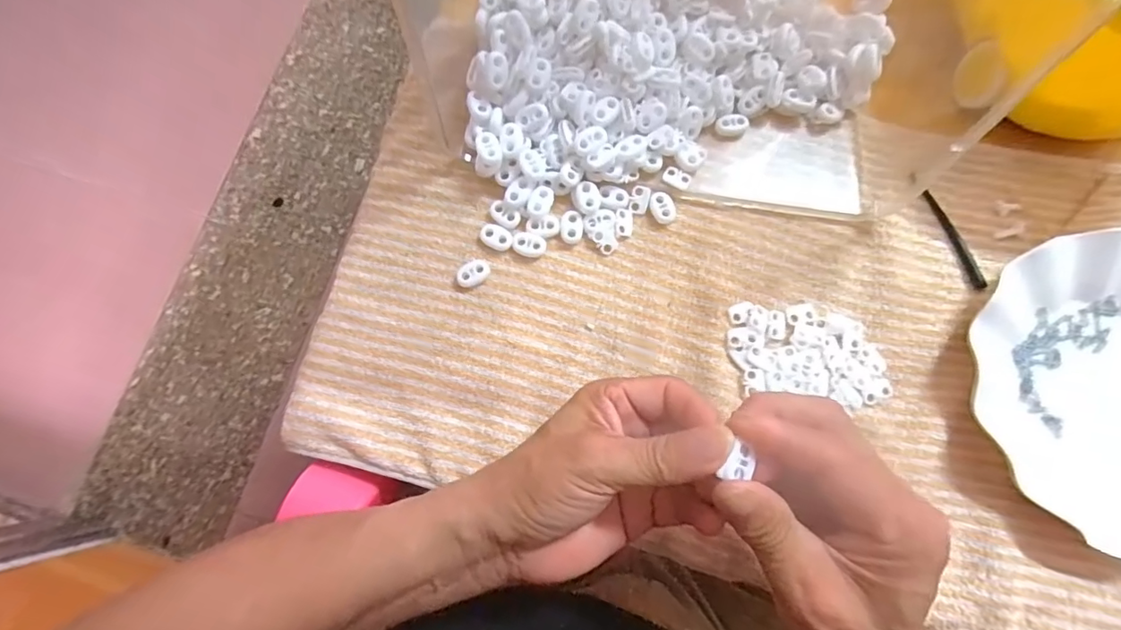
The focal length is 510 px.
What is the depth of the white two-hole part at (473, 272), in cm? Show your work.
Endpoints: (455, 273), (490, 273)
Real size ≈ 2.3 cm
Size in pixels = 490 - 455 = 35 px
Depth = focal length * real size / size in pixels = 510 * 2.3 / 35 = 33.5 cm
